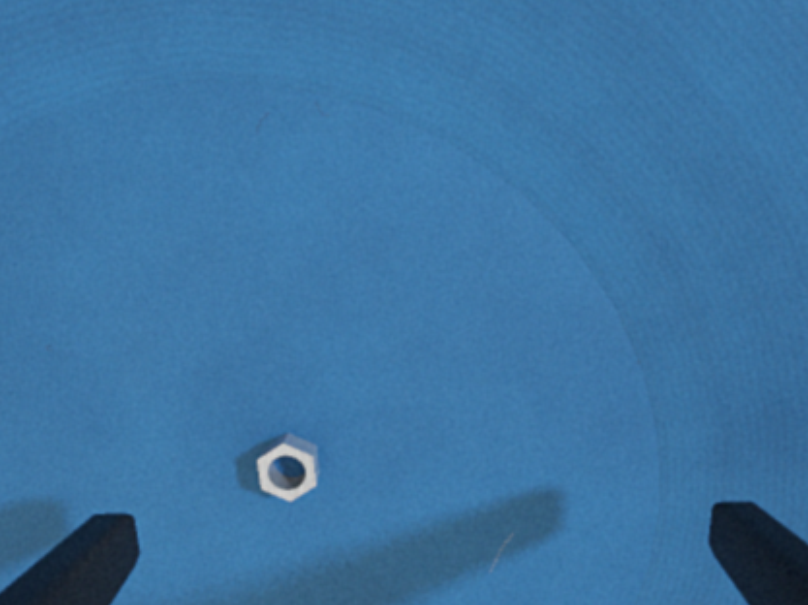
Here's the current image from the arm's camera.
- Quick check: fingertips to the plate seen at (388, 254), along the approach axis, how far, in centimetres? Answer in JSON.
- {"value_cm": 2.1}
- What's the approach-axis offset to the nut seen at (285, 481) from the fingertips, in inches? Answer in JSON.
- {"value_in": 0.7}
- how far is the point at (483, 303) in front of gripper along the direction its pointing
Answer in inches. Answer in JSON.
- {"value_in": 0.8}
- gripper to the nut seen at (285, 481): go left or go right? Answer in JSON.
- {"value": "left"}
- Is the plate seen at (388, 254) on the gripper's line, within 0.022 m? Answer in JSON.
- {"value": false}
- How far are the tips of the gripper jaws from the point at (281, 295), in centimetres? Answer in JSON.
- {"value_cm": 4.6}
